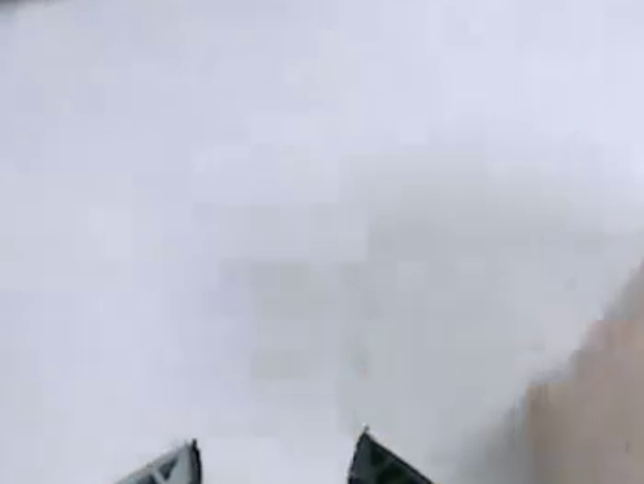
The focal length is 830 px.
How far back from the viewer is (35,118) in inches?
13.61

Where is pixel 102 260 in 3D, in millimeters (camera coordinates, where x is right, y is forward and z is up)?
(-87, 324, -7)

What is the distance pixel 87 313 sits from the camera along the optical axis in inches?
12.48

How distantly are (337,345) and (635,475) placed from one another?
0.392ft

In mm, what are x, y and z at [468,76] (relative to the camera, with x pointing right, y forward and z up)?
(57, 341, 64)

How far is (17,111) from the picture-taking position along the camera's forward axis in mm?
347

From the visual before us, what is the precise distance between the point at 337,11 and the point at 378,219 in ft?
0.30

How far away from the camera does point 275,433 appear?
29.9 cm

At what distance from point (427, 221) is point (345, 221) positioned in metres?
0.03

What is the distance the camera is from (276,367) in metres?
0.31

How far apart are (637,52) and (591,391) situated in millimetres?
158

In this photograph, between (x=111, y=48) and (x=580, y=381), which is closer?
(x=580, y=381)

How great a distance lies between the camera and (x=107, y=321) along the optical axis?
1.035 feet

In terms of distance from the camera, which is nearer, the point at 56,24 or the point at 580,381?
the point at 580,381

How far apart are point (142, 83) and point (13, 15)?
0.07 metres

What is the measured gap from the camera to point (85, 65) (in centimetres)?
35.3

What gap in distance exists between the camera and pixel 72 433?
302 mm

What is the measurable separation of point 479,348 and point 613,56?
127mm

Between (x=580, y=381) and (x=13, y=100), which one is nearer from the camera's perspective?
(x=580, y=381)

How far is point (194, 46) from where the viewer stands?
35.2cm

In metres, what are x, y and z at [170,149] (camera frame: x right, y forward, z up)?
(-0.062, 0.338, 0.037)
